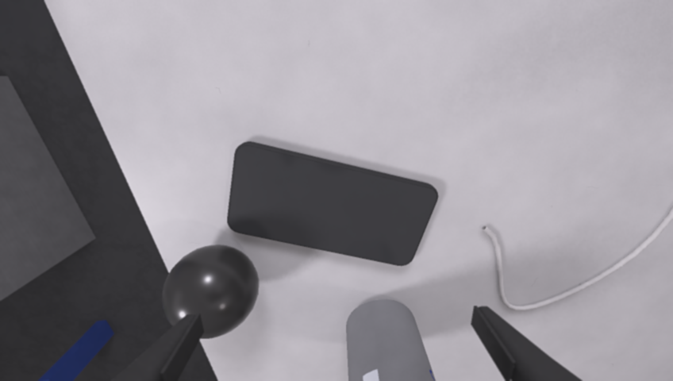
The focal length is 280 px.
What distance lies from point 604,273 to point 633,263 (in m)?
0.03

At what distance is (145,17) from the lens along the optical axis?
0.572 feet

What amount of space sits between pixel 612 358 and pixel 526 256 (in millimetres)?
175

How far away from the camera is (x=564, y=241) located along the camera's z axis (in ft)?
0.78

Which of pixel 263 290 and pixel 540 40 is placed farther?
pixel 263 290

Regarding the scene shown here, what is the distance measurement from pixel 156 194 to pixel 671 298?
0.47 meters

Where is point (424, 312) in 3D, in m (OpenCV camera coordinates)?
(0.084, 0.116, 0.264)

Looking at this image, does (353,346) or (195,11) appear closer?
(195,11)

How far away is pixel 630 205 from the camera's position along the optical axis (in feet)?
0.74

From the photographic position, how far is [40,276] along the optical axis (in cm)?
138.2

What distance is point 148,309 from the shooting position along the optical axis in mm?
1465

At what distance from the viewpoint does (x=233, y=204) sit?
0.21m

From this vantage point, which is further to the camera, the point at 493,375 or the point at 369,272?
the point at 493,375

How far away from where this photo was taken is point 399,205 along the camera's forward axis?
214 millimetres

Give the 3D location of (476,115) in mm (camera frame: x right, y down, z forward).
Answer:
(100, -54, 198)

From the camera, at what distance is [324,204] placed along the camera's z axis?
0.21m

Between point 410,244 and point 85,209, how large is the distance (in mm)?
1574
